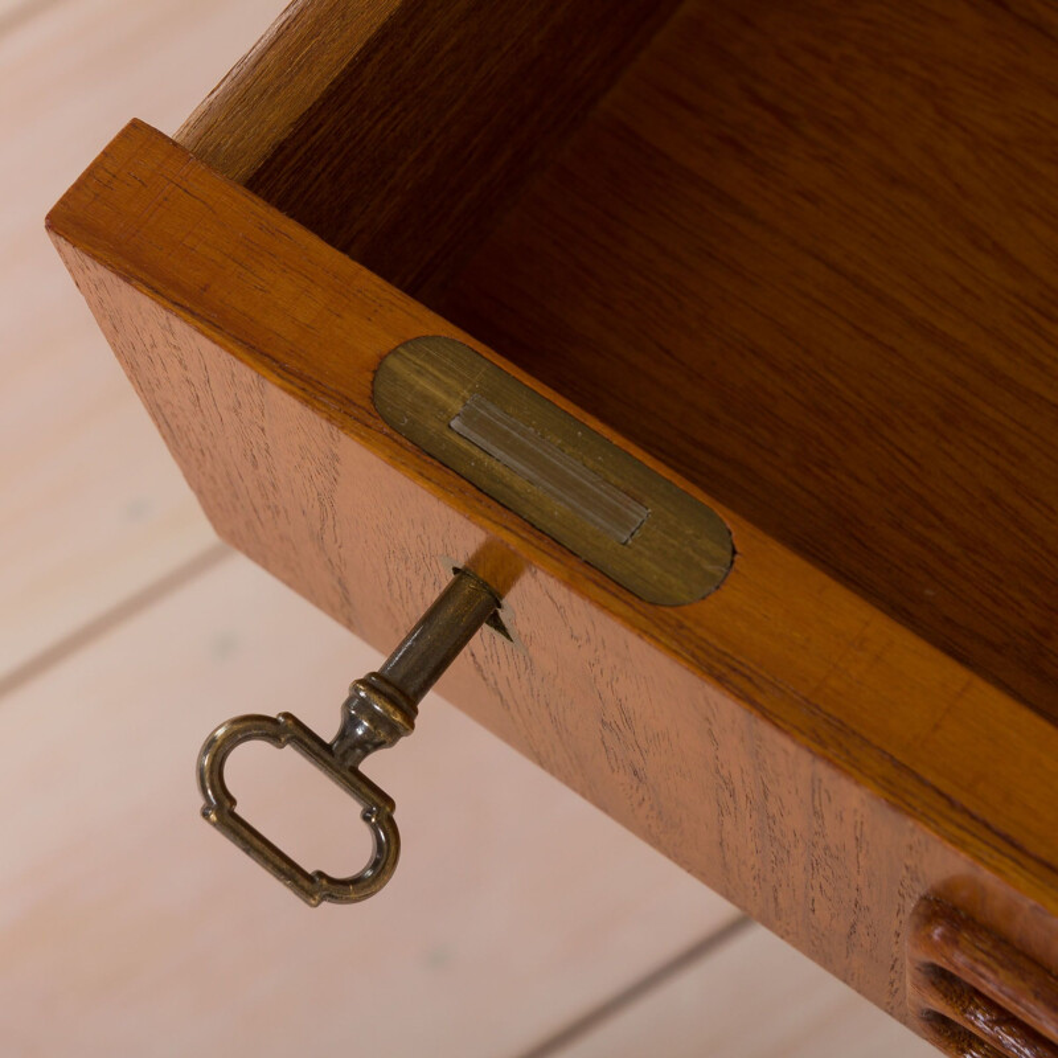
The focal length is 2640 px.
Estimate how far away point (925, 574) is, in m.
0.384
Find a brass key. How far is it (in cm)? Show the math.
Position in the image: (352, 742)
Endpoints: (257, 861), (482, 581)
Span in pixels = sqrt((482 - 257)^2 + (861 - 581)^2) = 359 px
Physical span ≈ 4.5 cm
Depth = focal length * physical span / span in pixels = 2640 * 4.5 / 359 = 33.1 cm
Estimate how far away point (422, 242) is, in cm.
38.9
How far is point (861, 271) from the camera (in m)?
0.405
